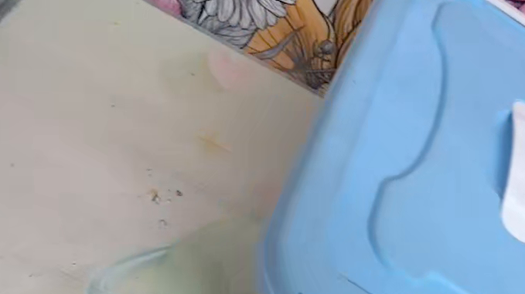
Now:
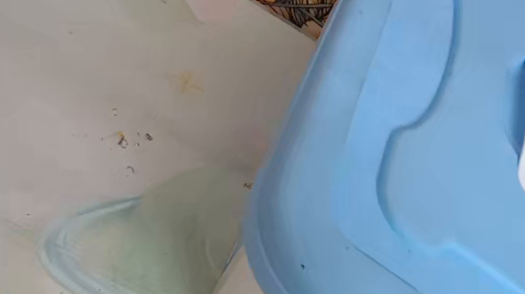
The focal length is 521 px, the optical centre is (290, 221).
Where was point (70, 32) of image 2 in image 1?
[112, 105]
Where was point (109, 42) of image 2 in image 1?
[145, 112]
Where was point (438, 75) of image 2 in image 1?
[426, 131]
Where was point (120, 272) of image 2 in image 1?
out of view
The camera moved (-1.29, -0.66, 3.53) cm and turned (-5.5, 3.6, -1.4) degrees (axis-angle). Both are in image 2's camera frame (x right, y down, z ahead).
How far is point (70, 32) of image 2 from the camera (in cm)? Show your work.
In image 1: (112, 105)
Lens distortion: small, but non-square pixels can throw off triangulation
Estimated depth ≈ 37.9 cm
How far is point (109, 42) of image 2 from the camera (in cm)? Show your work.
In image 1: (145, 112)
Lens distortion: small, but non-square pixels can throw off triangulation
Estimated depth ≈ 39.1 cm
